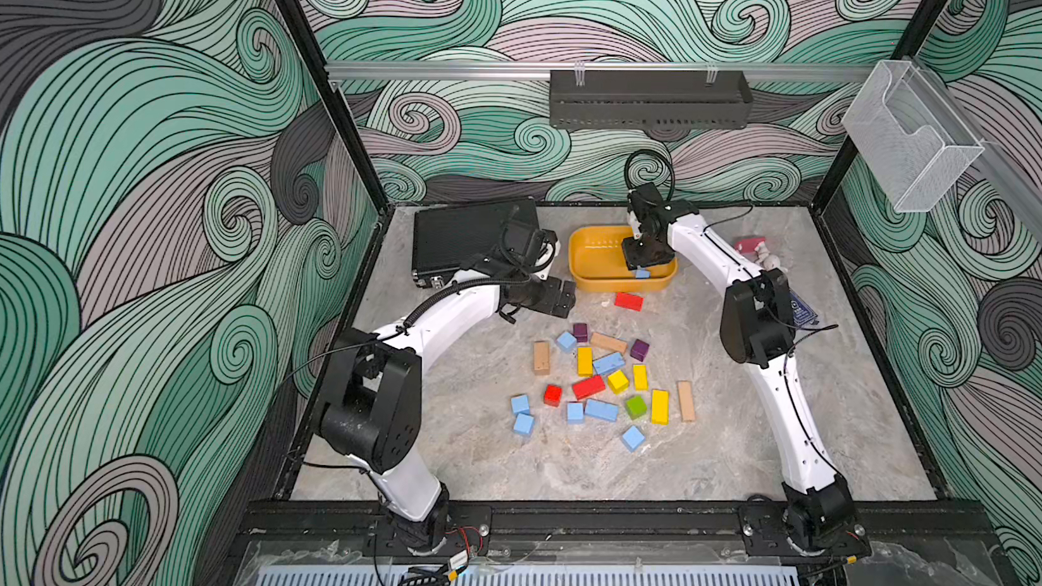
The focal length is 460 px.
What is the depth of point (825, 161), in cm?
117.8
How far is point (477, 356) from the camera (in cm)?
95.7
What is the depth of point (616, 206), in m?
1.259
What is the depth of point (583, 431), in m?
0.858
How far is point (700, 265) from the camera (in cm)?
74.7
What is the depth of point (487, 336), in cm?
98.7
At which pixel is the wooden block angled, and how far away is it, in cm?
(597, 339), 97.6 cm
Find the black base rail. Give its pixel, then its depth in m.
(896, 529), 0.763 m
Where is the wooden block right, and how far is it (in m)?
(687, 395), 0.891 m
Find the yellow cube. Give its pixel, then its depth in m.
(619, 383), 0.896 m
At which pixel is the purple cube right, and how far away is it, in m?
(639, 349), 0.947 m
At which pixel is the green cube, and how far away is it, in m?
(636, 407), 0.871 m
